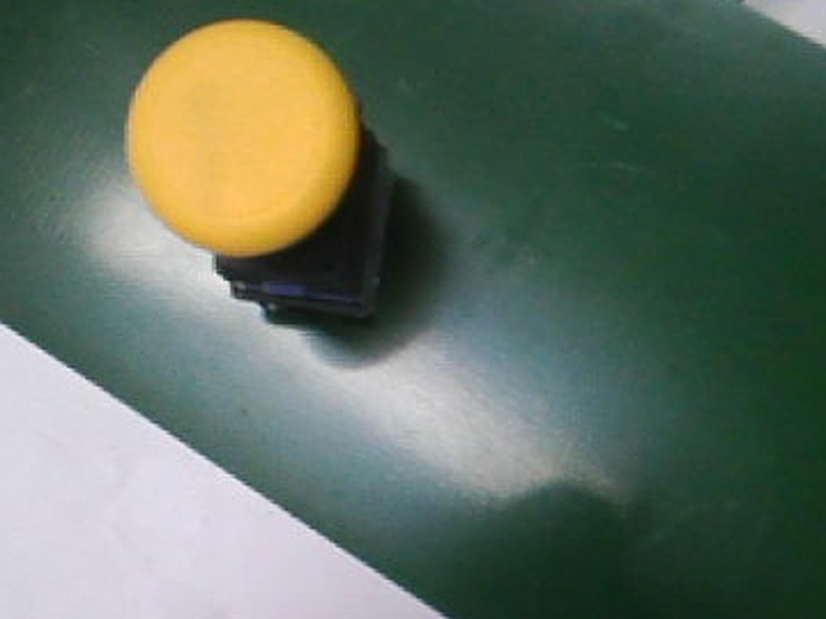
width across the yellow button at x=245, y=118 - 3.7 cm
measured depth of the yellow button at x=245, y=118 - 18.2 cm
